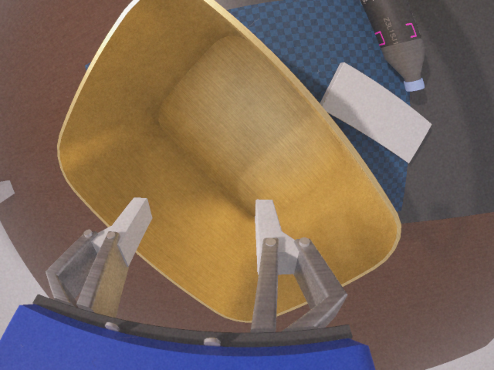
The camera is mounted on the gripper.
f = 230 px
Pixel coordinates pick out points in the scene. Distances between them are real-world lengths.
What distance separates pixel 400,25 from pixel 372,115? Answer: Approx. 13.4 centimeters.
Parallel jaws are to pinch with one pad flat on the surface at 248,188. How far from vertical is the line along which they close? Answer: Approx. 0°.
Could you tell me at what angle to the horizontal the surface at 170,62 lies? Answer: Approx. 90°.
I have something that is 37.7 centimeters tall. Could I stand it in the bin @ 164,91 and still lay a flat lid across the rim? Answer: No.
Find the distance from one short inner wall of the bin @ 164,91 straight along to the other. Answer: Approx. 27.0 centimeters.
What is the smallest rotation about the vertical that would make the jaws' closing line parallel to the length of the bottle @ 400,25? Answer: Approx. 65°.
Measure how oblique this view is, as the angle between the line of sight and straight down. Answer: Approx. 27°.
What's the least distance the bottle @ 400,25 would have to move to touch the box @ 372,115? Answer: Approx. 1.5 centimeters.
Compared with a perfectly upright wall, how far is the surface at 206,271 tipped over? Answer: Approx. 0°.
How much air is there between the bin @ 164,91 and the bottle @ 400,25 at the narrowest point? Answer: Approx. 12.4 centimeters.
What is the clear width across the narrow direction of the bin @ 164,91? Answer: Approx. 19.8 centimeters.
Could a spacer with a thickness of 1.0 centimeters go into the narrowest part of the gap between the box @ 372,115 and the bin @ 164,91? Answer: No.
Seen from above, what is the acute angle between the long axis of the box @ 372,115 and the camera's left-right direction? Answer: Approx. 23°.
